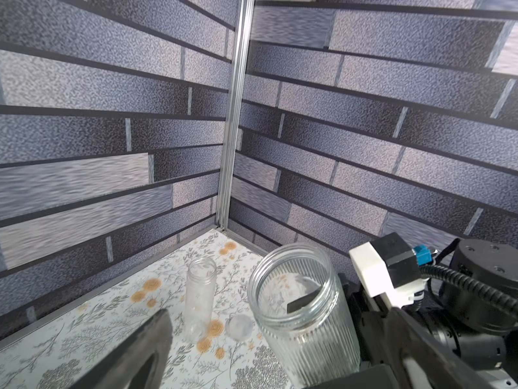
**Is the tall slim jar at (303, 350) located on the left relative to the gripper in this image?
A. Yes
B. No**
B.

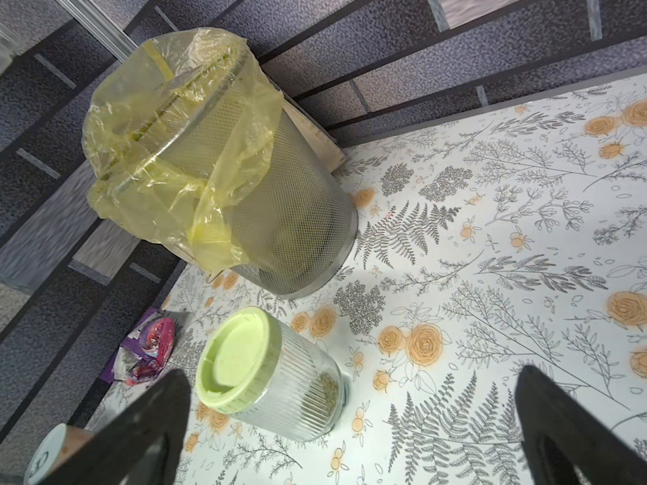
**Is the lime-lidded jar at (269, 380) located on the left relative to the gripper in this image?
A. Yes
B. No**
A.

